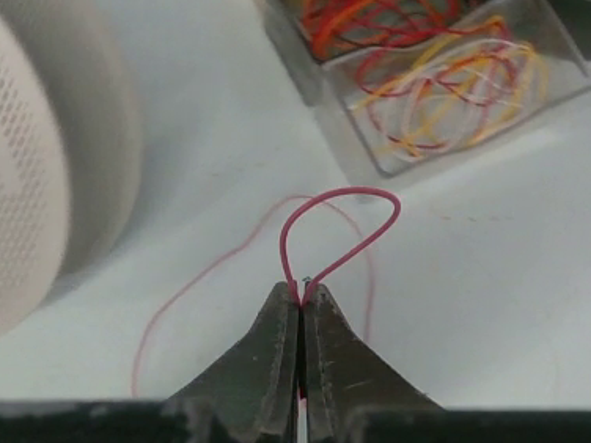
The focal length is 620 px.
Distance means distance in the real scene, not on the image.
d(point 429,288, point 543,219)	9.9 cm
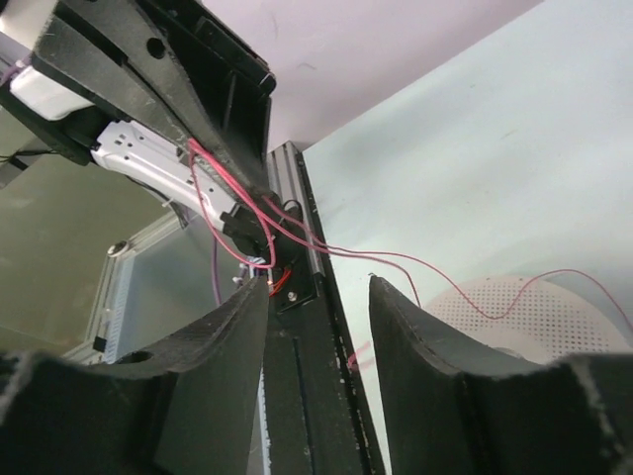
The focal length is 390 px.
d(point 70,274, point 38,307)	22.3 cm
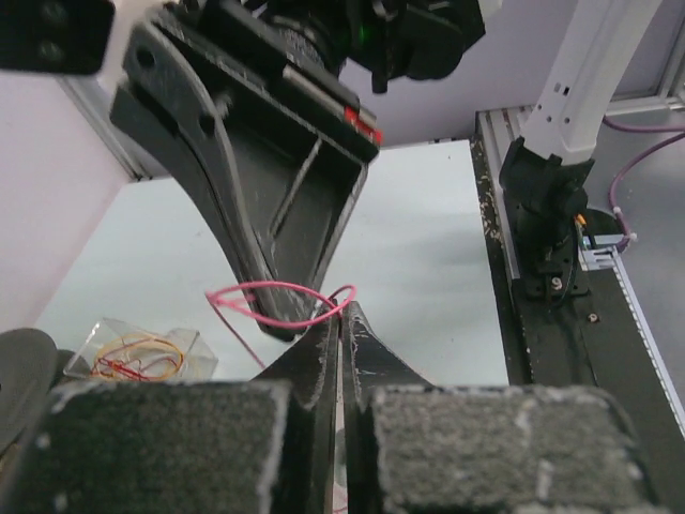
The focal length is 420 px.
d(point 557,89, point 131,99)	39.0 cm
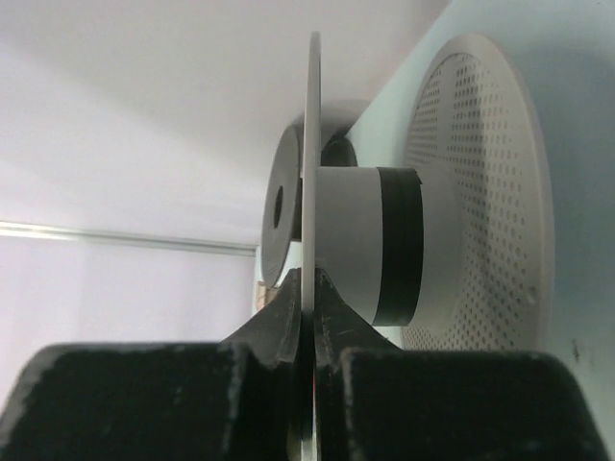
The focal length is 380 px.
d(point 375,388, point 426,165)	20.4 cm
